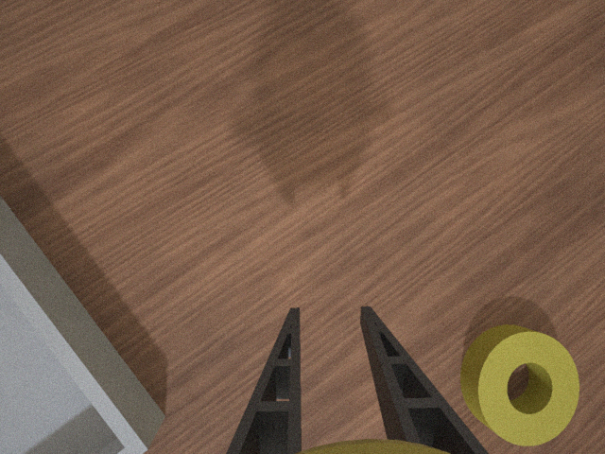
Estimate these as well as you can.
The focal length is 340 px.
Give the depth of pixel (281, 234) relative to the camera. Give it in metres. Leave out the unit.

0.219

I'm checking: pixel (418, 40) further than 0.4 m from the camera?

no

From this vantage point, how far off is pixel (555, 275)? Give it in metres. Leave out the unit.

0.244

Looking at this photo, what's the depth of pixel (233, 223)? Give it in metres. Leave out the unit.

0.216

